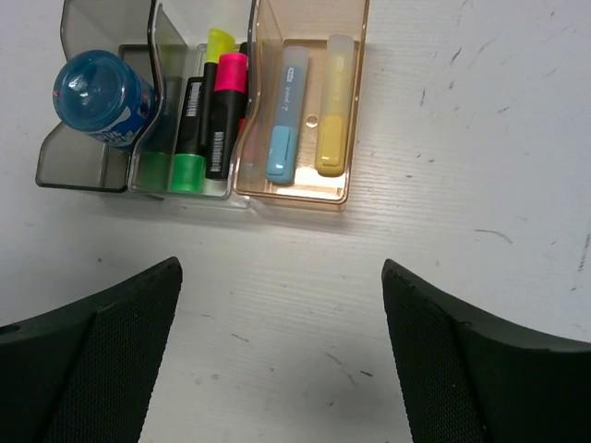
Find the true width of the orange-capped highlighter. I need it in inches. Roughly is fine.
1
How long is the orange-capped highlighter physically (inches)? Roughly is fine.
5
